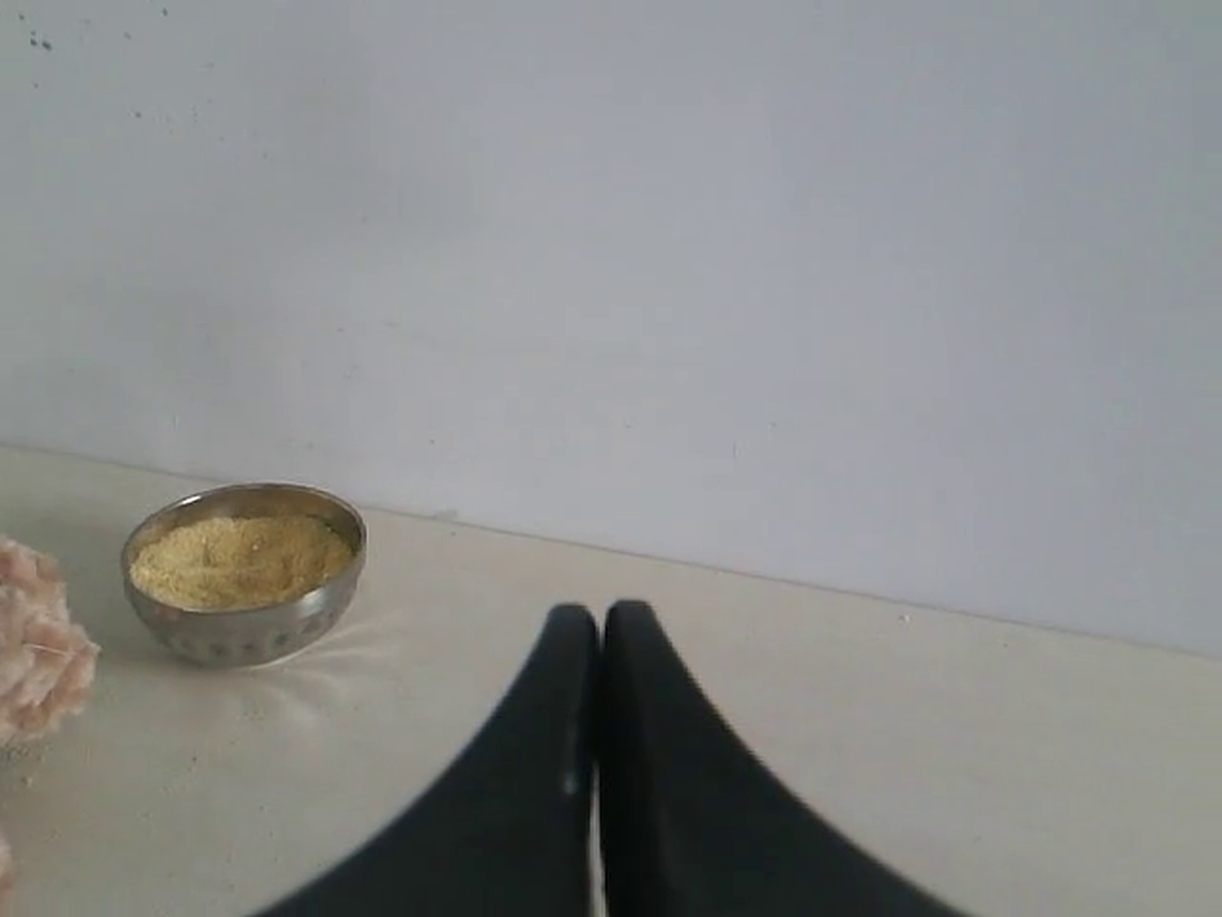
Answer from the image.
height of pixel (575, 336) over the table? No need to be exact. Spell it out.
seven inches
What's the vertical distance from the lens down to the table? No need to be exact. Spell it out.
sixteen inches
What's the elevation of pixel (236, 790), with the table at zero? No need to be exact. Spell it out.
zero inches
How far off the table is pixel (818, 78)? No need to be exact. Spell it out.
fourteen inches
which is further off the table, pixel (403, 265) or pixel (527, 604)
pixel (403, 265)
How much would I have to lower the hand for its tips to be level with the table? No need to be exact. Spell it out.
thirteen inches
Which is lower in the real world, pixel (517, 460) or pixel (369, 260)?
pixel (517, 460)
